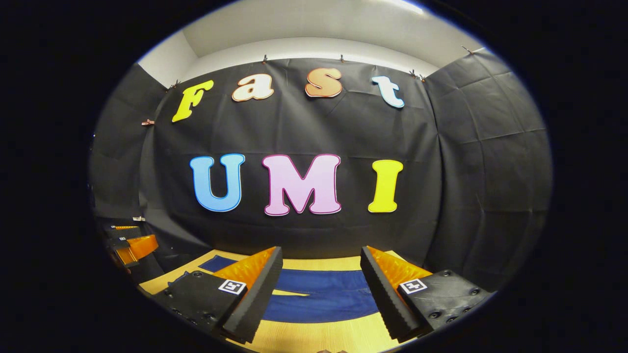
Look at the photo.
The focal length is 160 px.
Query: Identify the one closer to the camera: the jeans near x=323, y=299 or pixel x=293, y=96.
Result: the jeans near x=323, y=299
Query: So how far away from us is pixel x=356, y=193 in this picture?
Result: 643 millimeters
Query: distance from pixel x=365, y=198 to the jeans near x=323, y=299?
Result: 487 millimeters
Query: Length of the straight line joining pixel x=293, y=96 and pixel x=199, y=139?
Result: 492 millimeters
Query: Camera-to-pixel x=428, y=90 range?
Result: 562 millimeters
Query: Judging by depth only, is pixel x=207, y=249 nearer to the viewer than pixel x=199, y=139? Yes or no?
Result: no
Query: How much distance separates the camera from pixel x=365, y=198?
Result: 650 millimeters
